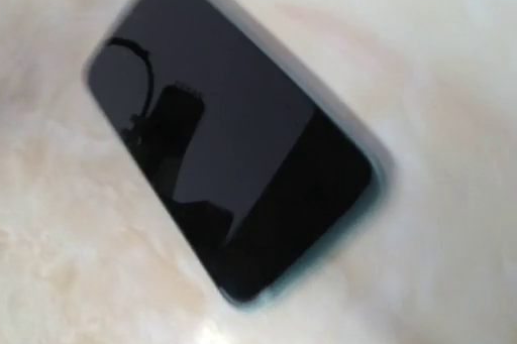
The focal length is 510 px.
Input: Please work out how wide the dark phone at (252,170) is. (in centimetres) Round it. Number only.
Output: 7
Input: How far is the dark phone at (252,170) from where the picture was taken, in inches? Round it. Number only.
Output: 7
